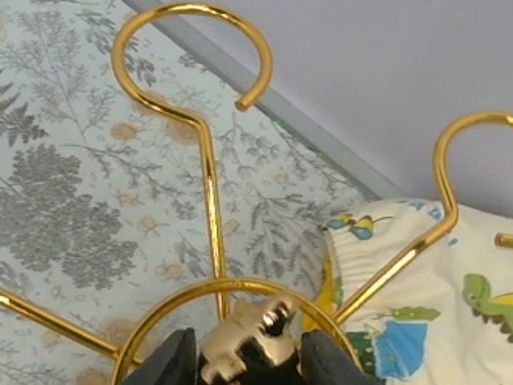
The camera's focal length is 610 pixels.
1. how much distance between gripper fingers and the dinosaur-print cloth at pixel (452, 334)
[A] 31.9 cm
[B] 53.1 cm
A
